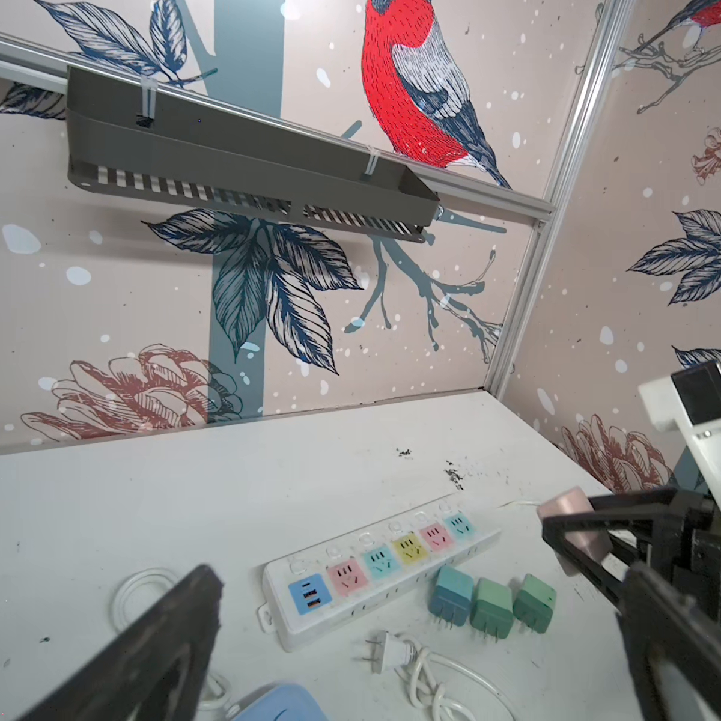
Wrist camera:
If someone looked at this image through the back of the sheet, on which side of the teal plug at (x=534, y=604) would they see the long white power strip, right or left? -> Right
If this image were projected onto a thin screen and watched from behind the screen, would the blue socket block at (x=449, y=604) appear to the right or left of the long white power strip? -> Left
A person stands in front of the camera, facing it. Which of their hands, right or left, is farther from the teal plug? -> Right
